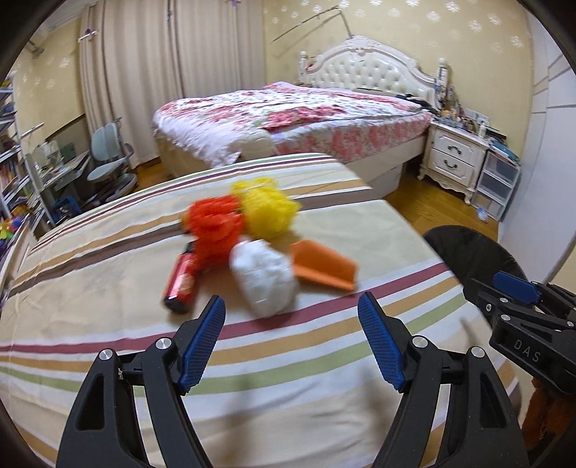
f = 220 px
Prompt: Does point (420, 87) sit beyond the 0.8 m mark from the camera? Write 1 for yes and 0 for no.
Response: 1

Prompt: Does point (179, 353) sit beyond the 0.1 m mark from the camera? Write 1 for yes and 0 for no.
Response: 0

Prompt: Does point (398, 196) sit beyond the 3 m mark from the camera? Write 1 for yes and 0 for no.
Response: 0

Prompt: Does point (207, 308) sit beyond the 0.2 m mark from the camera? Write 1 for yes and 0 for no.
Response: 0

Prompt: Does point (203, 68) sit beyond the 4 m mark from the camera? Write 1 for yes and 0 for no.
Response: 0

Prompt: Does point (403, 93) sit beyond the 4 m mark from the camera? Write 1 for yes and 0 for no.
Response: 0

